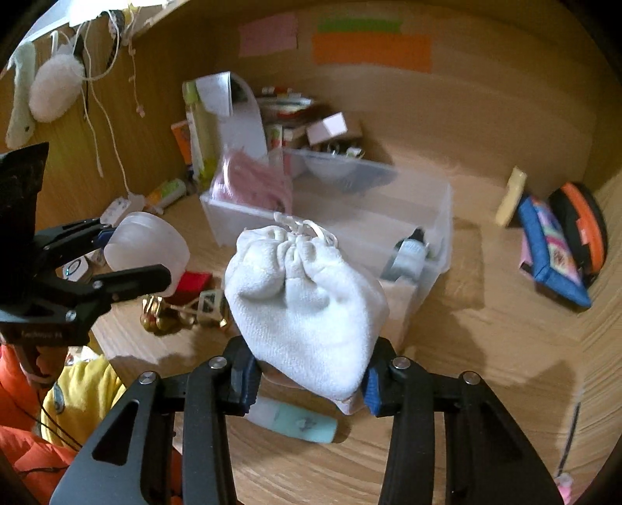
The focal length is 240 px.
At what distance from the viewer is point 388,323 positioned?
0.145 metres

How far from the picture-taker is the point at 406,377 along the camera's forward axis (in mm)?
65

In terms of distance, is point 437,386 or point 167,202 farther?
point 167,202

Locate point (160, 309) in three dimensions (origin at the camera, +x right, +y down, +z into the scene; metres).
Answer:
(-0.146, 0.051, 0.203)

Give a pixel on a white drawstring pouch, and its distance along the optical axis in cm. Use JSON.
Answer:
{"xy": [307, 307], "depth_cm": 8.3}

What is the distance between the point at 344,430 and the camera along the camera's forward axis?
14.4 centimetres

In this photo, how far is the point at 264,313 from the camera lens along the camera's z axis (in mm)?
85

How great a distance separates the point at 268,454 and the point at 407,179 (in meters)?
0.323

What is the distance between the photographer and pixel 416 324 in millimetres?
205

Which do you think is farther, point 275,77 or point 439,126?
point 275,77

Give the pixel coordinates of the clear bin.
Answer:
(439, 218)

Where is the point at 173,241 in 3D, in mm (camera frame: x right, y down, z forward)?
(-91, -11, 146)

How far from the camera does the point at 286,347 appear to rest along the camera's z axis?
8.0cm

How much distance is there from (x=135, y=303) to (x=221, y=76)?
328 millimetres

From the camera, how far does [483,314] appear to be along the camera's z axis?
0.657ft

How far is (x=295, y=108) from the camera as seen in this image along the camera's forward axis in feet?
1.043

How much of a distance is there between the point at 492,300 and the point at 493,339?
0.052m

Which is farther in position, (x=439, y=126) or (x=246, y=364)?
(x=439, y=126)

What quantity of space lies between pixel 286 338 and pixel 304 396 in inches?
4.63
